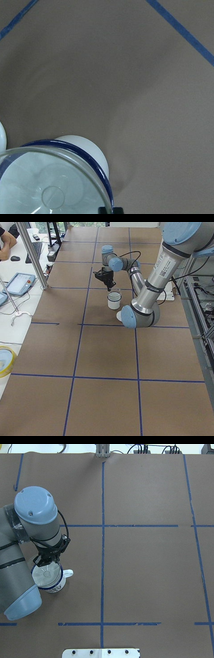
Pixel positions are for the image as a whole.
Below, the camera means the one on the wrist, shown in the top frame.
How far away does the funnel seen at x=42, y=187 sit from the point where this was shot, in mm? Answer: 186 millimeters.
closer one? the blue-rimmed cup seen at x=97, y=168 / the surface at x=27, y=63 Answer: The blue-rimmed cup seen at x=97, y=168 is closer to the camera.
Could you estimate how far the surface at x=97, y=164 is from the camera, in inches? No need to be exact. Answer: 7 inches or so.
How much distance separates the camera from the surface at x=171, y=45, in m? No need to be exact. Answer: The camera is 0.27 meters from the surface at x=171, y=45.
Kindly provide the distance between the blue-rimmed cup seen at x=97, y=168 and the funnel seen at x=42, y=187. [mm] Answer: Approximately 55 millimeters.
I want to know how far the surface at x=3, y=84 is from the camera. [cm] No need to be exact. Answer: Looks like 28 centimeters.
